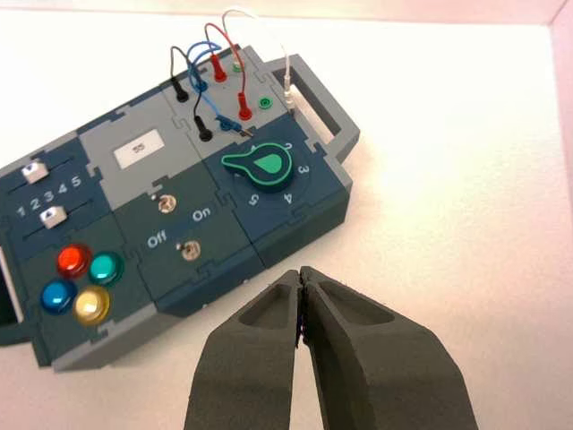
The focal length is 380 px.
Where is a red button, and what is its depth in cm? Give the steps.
Pixel: (72, 257)
Edge pixels: (73, 244), (73, 277)
Apparent size = 277 − 244 = 33 px
Physical size ≈ 3.0 cm
Distance from the camera = focal length × physical size / apparent size = 380 × 3.0 / 33 = 34.5 cm
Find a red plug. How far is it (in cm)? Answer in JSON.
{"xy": [220, 75], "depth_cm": 40.0}
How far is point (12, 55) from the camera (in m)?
0.558
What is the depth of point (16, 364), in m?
0.408
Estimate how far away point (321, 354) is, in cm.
11.2
